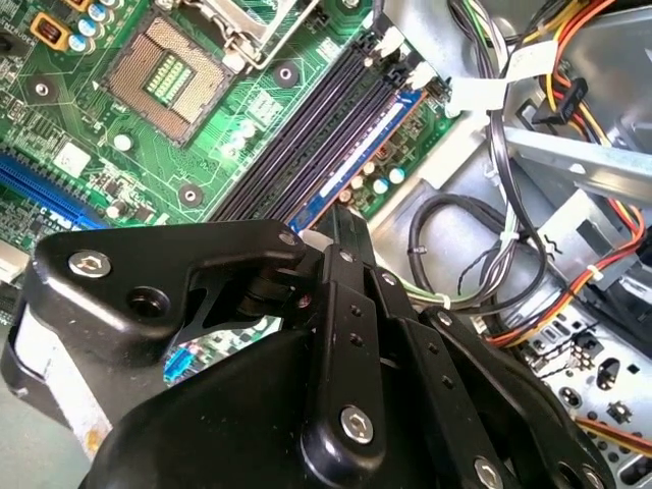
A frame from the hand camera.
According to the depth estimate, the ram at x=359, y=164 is 176 mm from the camera.
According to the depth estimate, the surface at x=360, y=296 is 99 mm from the camera.
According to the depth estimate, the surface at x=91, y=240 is 74 mm from the camera.
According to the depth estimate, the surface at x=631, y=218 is 211 mm from the camera.
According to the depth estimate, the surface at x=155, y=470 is 50 mm from the camera.
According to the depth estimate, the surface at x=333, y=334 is 80 mm from the camera.
